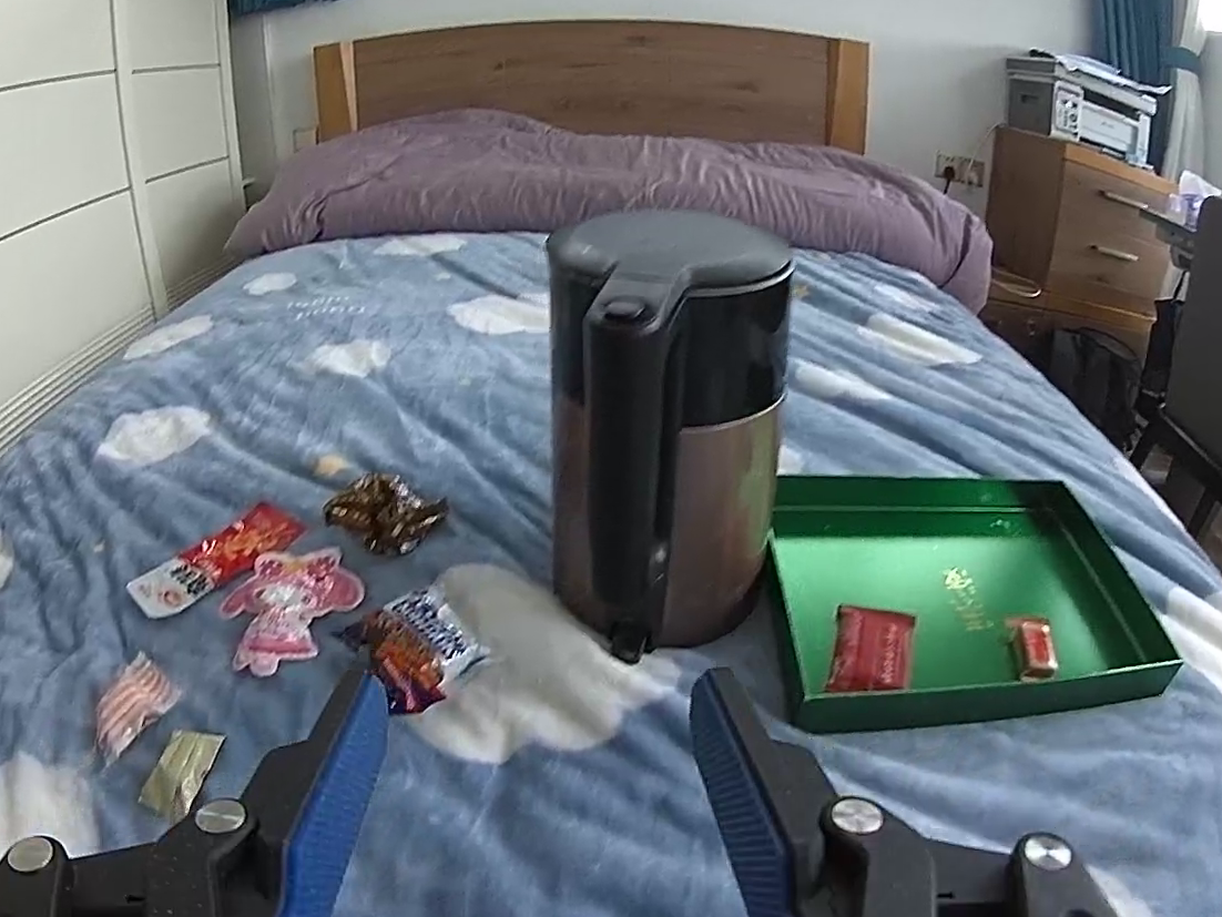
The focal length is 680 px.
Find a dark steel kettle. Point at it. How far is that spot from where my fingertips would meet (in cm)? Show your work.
Where the fingertips would meet: pixel (543, 693), depth: about 12.9 cm
Dark steel kettle: pixel (671, 306), depth: about 26.1 cm
Forward = object depth - fingertip depth = 26.1 - 12.9 = 13.2 cm
Right of the fingertips: about 5.2 cm
Down from the fingertips: about -11.6 cm
Distance = sqrt(forward^2 + right^2 + down^2) = sqrt(13.2^2 + 5.2^2 + (-11.6)^2) = 18.3 cm
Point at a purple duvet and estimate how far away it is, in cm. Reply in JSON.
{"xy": [480, 171], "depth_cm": 129.3}
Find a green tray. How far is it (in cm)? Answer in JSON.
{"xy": [967, 557], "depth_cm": 44.9}
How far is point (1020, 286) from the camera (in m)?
1.39
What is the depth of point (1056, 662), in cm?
33.7
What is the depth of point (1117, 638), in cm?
35.7
